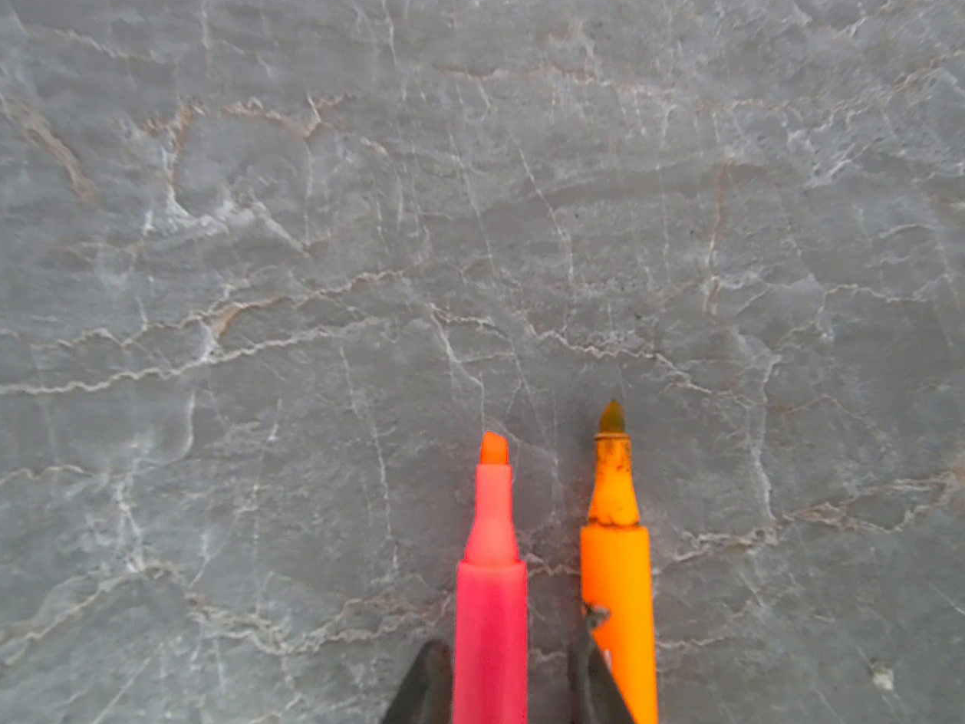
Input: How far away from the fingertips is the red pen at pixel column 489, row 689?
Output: 0.006 metres
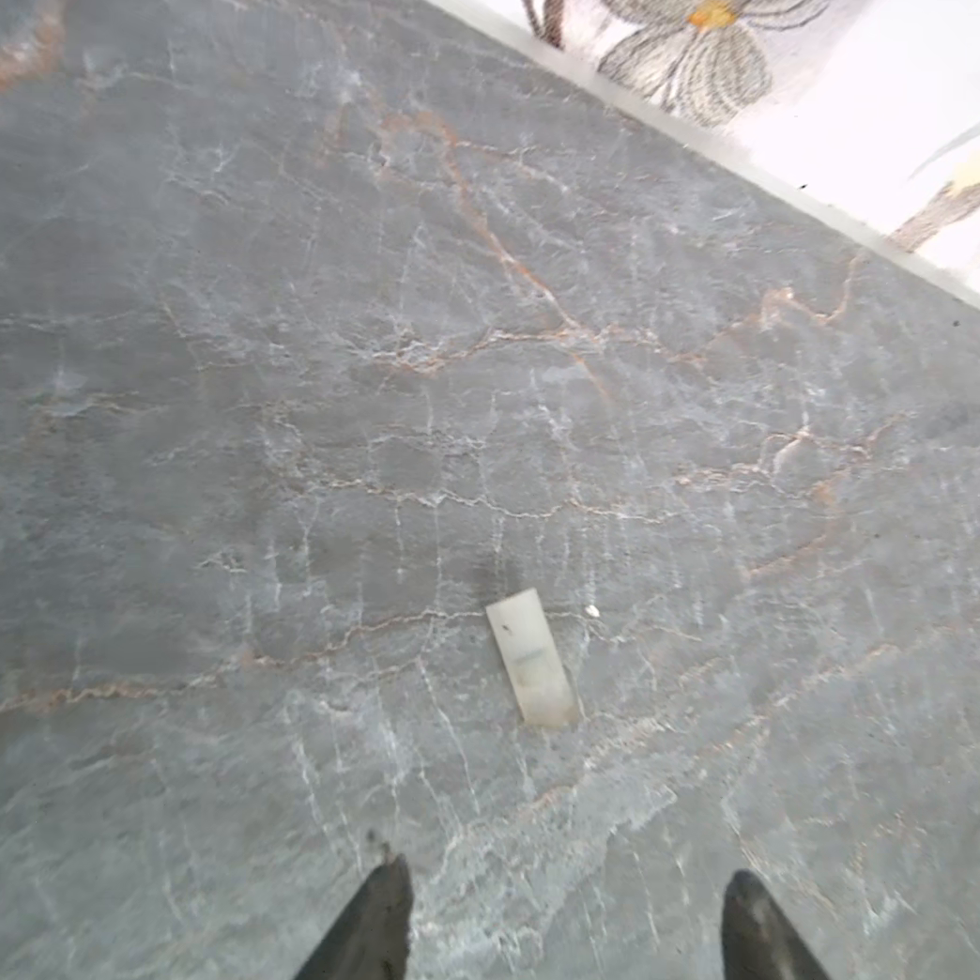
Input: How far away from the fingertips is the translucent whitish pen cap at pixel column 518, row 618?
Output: 0.094 metres
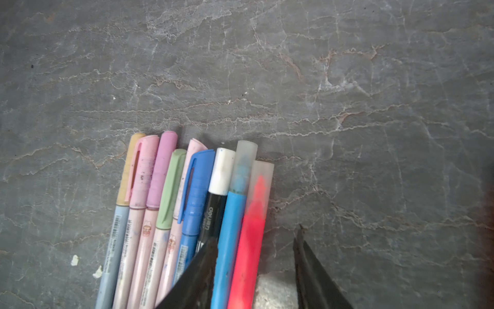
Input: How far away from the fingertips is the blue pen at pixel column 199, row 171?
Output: 0.063 metres
